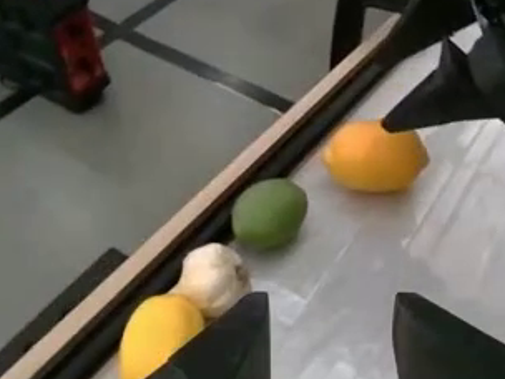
With only rightward moves allowed in the camera's view, which of the yellow fruit at (374, 160) or the green fruit at (271, 203) should be moved to close the gap between them? -> The green fruit.
If the green fruit at (271, 203) were moved halfway toward the yellow fruit at (374, 160), would it then be left of the yellow fruit at (374, 160) in the camera's view? -> Yes.
